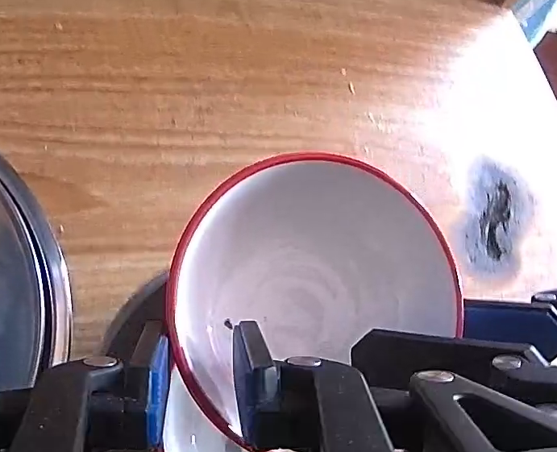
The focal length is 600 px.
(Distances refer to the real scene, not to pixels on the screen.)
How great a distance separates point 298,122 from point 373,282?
0.482 ft

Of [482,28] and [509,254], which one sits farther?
[482,28]

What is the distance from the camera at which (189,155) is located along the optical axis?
27.4 cm

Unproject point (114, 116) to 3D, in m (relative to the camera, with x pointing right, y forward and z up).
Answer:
(-0.075, 0.267, 0.050)

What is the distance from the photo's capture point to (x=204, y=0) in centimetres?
31.8

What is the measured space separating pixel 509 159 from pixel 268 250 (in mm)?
248

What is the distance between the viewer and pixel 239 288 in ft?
0.56

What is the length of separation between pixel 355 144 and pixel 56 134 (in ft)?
0.51

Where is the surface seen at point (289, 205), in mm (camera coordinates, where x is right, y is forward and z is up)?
(3, 175, 6)

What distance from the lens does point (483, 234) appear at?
330 mm

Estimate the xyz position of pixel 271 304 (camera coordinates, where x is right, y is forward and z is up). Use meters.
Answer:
(-0.002, 0.176, -0.023)

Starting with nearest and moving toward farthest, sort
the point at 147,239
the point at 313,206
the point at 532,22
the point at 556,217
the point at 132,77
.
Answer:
1. the point at 313,206
2. the point at 147,239
3. the point at 132,77
4. the point at 556,217
5. the point at 532,22

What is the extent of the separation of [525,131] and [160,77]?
0.25 m

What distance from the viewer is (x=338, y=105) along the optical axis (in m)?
0.33

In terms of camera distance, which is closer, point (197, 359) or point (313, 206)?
point (197, 359)

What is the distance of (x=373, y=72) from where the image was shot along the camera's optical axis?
347 mm

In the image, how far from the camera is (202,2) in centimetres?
31.7

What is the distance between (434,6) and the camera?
1.329ft

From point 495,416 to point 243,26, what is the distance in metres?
0.28

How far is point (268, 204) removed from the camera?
17.2cm

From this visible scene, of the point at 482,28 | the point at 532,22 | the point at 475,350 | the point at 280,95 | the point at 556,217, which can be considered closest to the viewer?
the point at 475,350

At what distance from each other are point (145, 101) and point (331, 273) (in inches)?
5.67

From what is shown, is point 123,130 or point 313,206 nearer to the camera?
point 313,206
